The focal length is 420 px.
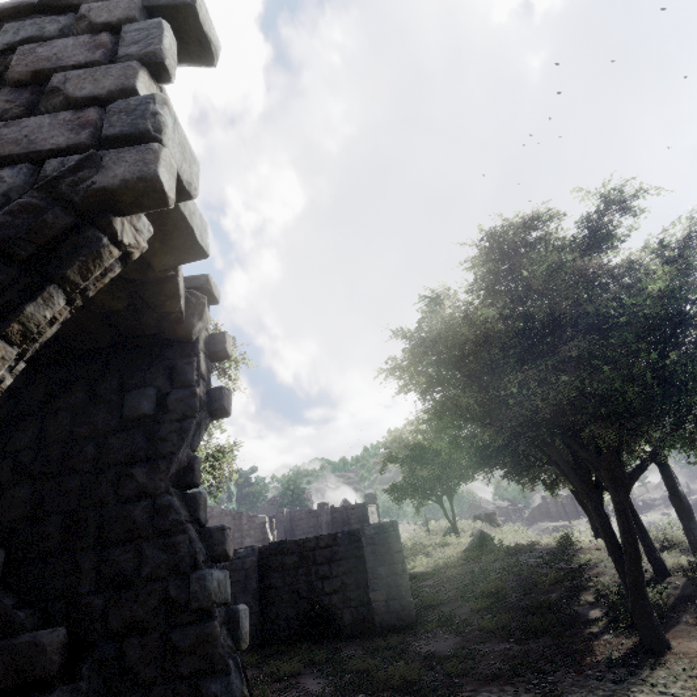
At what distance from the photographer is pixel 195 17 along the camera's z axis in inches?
122

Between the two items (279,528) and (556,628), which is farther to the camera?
(279,528)

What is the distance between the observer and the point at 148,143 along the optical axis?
2297mm

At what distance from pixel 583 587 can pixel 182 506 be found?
12740 millimetres

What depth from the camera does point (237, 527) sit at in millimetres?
34067

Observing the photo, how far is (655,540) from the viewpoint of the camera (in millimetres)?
16178

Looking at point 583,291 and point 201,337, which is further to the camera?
point 583,291

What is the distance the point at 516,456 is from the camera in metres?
11.2

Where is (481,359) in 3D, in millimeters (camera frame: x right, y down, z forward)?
(3034, 262, 9455)

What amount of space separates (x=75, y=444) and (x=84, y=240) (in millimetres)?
3834

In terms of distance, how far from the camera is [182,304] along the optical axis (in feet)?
16.2

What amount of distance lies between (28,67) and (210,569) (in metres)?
4.34

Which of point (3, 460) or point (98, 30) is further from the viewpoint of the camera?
point (3, 460)

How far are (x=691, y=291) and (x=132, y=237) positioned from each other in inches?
294

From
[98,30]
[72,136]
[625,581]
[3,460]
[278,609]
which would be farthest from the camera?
[278,609]

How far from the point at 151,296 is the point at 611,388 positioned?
803cm

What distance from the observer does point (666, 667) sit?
7.60 meters

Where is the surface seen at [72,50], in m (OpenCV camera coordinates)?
(-1.78, -1.93, 2.76)

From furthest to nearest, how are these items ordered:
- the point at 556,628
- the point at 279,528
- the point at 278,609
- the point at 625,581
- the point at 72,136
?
the point at 279,528 > the point at 278,609 > the point at 556,628 > the point at 625,581 > the point at 72,136

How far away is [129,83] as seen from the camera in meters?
2.51

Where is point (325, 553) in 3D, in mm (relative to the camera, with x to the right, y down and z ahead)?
(-771, 7137, 14552)

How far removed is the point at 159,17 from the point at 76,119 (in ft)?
4.46

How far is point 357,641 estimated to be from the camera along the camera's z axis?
1264 centimetres
